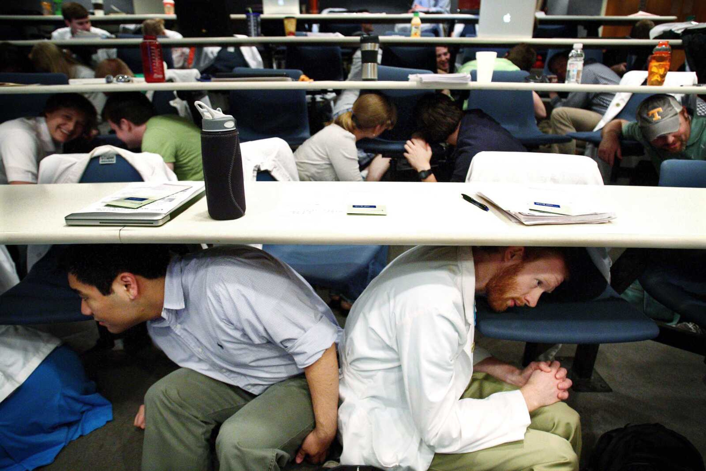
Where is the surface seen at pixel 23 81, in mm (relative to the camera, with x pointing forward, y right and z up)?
(2725, -1947, 908)

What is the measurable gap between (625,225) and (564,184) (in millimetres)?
395

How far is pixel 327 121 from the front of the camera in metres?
3.73

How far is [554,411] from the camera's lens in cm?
119

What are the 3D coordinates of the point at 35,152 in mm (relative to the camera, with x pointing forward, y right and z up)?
(2193, -1514, 394)

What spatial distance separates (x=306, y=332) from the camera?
3.63 ft

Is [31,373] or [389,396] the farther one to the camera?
[31,373]

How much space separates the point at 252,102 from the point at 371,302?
2.28 meters

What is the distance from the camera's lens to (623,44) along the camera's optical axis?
3254 mm

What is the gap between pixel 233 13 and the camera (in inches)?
233

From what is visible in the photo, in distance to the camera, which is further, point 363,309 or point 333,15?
point 333,15

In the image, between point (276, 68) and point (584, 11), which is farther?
point (584, 11)

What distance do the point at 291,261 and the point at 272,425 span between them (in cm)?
67

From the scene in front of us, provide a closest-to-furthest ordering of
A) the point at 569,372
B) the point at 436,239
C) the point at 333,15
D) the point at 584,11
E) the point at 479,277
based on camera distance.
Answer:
the point at 436,239 → the point at 479,277 → the point at 569,372 → the point at 333,15 → the point at 584,11

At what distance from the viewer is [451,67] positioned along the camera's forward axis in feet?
12.6

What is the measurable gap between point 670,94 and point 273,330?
8.55 feet

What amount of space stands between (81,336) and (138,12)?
440 cm

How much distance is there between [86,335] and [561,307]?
194 centimetres

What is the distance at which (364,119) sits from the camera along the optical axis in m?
2.62

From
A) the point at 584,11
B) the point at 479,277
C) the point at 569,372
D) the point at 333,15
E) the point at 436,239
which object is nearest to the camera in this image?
the point at 436,239

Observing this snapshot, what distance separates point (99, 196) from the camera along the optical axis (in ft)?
4.10

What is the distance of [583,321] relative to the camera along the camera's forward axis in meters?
1.30

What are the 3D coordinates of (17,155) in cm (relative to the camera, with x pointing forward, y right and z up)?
(211, -153, 36)
